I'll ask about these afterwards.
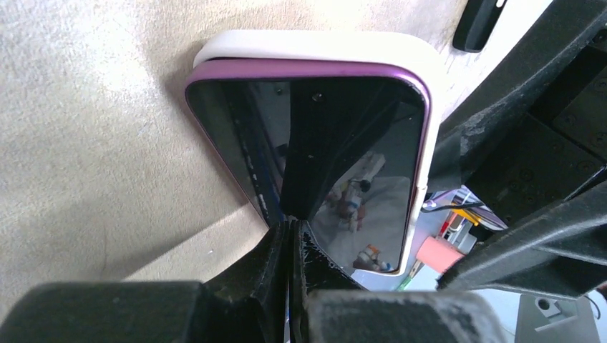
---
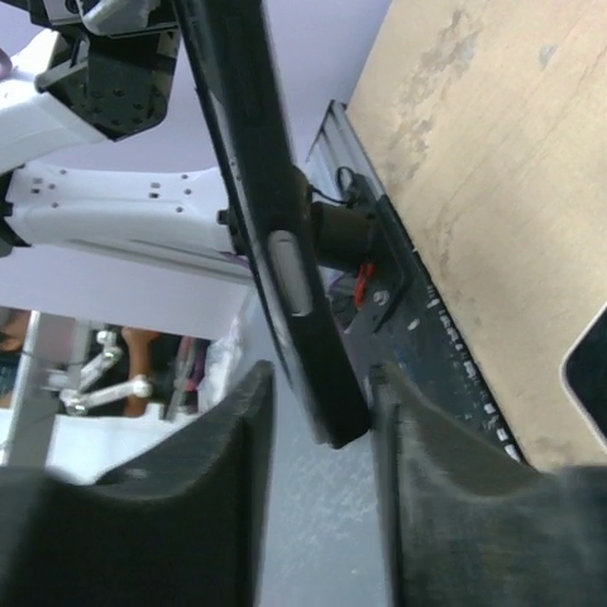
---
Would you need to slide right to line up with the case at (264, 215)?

No

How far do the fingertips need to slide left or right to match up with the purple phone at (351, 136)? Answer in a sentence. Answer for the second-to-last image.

To line the gripper up with the purple phone at (351, 136), it needs to move 2.2 centimeters to the right.

